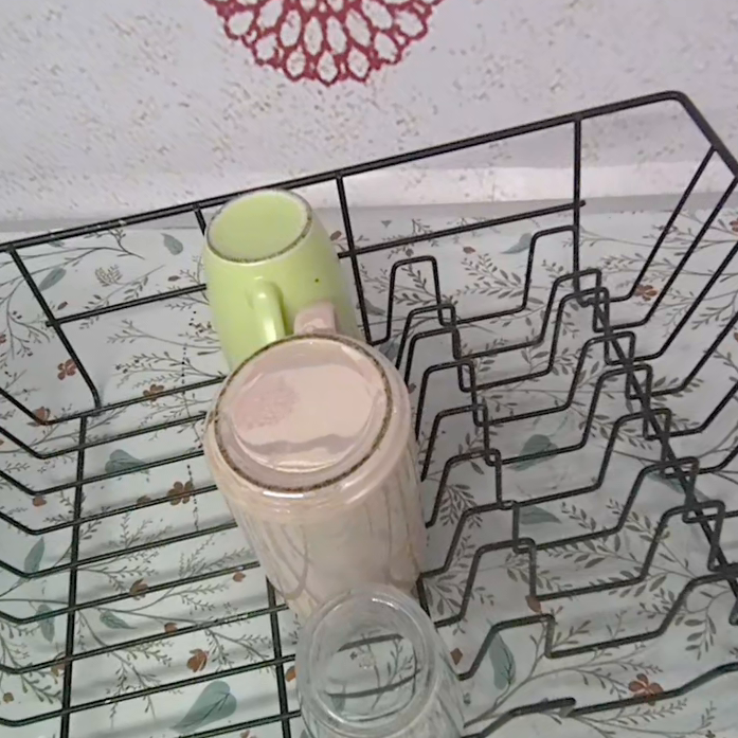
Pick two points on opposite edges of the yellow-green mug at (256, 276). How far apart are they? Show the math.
Real span ≈ 6.9 cm
Opposite edges: (206, 288), (337, 258)
Apparent span = √((337 − 206)² + (288 − 258)²) = 134 px
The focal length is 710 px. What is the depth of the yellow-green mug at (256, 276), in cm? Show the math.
Depth = focal length × real span / apparent span = 710 × 6.9 / 134 = 36.6 cm
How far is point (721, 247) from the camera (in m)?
0.495
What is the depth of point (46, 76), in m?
0.543
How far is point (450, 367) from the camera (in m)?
0.467
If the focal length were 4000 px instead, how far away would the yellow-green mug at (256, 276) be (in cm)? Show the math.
Depth = focal length × real span / apparent span = 4000 × 6.9 / 134 = 206.0 cm
